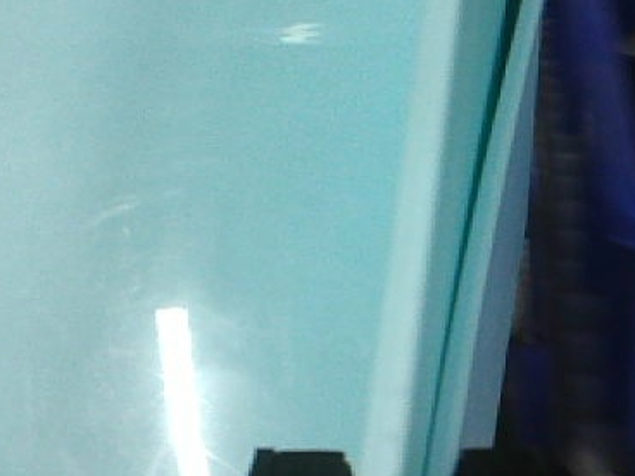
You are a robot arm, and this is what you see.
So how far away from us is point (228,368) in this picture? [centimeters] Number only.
21.1
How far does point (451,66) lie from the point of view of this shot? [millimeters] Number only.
144
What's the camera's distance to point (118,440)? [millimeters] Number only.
212
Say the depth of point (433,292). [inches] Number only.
5.2
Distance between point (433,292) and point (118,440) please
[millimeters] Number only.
112
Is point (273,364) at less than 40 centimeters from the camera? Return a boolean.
True
